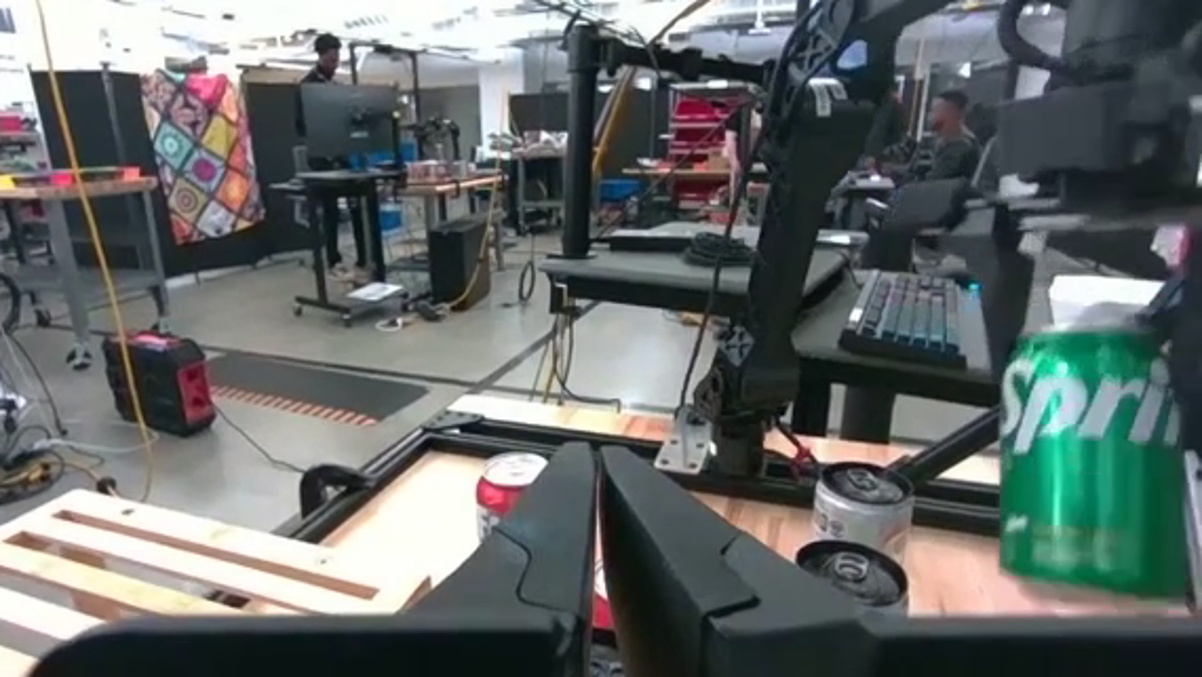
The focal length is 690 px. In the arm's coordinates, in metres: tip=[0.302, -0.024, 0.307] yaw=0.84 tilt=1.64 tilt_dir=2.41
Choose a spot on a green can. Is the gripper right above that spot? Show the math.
Green can: pixel (1091, 454)
Going straight down, the gripper lands: below the picture
Offset right in the picture ≈ 0.231 m
Offset up in the picture ≈ 0.168 m
Picture right, in the arm's axes = (cos(yaw), sin(yaw)) = (cos(0.84), sin(0.84)) = (0.667, 0.745)
Picture up, in the arm's axes = (-sin(yaw), cos(yaw)) = (-0.745, 0.667)
Move = offset right × picture right + offset up × picture up = 0.231 × (0.667, 0.745) + 0.168 × (-0.745, 0.667) = (0.029, 0.284) m
Goal = tip + move = (0.302, -0.024) + (0.029, 0.284) = (0.331, 0.260) m
Distance to move = √(0.029² + 0.284²) = 0.285 m
Lined up (within 0.02 m)? 0.285 ≥ 0.02, so no
